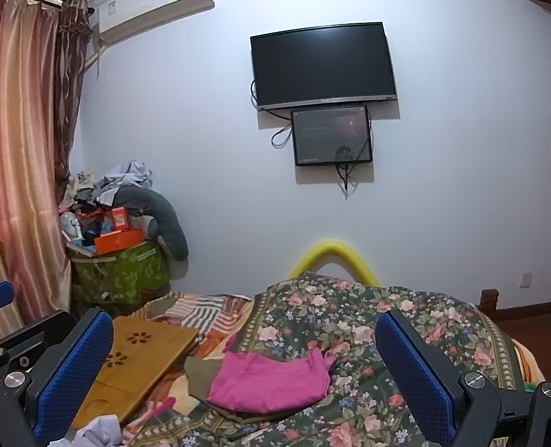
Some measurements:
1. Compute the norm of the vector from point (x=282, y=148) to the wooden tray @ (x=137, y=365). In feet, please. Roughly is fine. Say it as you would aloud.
Four feet.
